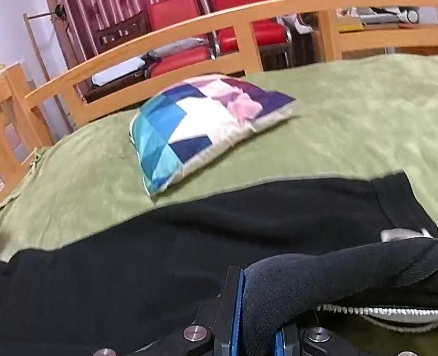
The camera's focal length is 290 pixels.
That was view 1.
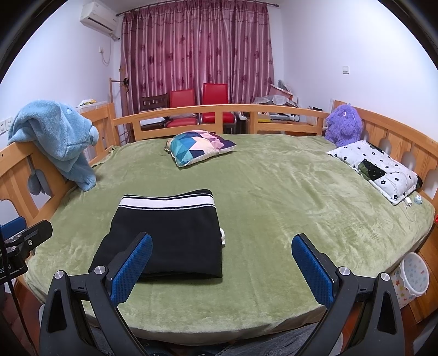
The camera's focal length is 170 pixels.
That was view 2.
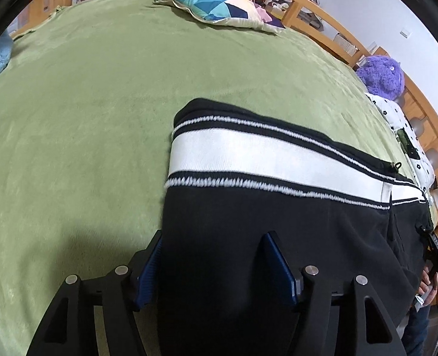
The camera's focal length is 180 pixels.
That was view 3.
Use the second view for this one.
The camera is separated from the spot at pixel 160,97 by 83 in.
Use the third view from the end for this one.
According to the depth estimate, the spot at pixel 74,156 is 34 in from the camera.
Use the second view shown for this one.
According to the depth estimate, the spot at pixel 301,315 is 10 in from the camera.
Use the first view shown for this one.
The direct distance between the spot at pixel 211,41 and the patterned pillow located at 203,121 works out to 49 in.
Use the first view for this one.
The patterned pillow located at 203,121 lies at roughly 22 in from the camera.
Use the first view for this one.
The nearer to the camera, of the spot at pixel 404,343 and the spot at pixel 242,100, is the spot at pixel 404,343.
